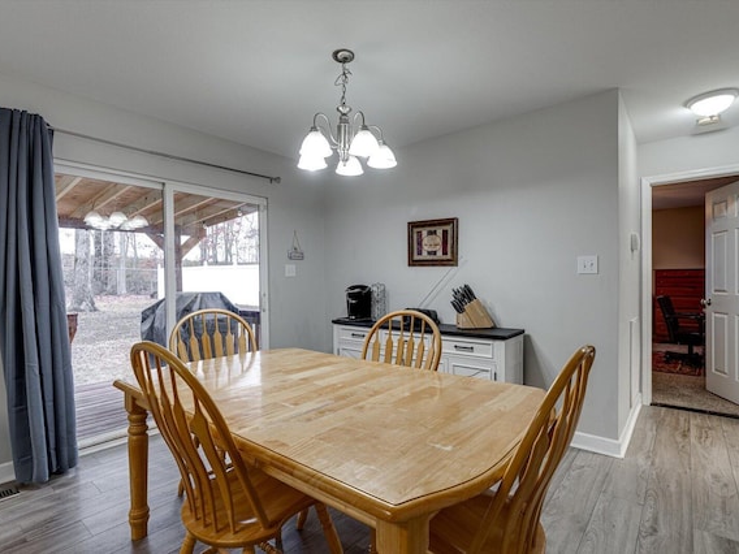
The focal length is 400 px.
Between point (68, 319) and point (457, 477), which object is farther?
point (68, 319)

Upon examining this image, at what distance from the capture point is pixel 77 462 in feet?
8.29

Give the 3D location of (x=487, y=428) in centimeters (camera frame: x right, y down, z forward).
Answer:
(33, 43, 112)

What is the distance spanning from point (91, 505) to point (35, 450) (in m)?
0.52

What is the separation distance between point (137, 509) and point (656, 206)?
7.49 meters

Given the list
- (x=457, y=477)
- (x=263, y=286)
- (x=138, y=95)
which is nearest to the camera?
(x=457, y=477)

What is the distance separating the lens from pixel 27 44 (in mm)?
2098

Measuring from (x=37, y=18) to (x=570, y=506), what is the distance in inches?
134

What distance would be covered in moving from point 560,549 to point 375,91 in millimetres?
2615

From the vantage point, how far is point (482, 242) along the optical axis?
3167 millimetres

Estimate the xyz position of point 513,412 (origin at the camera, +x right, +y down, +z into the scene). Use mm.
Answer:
(451, 426, 1246)

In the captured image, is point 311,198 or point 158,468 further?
point 311,198

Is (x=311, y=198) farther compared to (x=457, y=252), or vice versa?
(x=311, y=198)

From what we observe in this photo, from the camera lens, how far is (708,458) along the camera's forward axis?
2443mm

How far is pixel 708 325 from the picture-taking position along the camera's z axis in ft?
12.2

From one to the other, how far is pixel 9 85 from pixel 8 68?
119 millimetres

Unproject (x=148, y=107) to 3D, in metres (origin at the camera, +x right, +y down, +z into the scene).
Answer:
(-1.51, -1.17, 2.84)

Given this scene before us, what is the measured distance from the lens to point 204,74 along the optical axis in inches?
93.7

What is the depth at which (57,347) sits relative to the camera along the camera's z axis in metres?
2.45

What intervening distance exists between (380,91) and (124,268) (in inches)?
86.8

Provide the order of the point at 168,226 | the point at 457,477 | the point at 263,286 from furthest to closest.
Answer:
the point at 263,286 → the point at 168,226 → the point at 457,477

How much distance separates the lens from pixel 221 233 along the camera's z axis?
3.62m

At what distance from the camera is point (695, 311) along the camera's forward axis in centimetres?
619
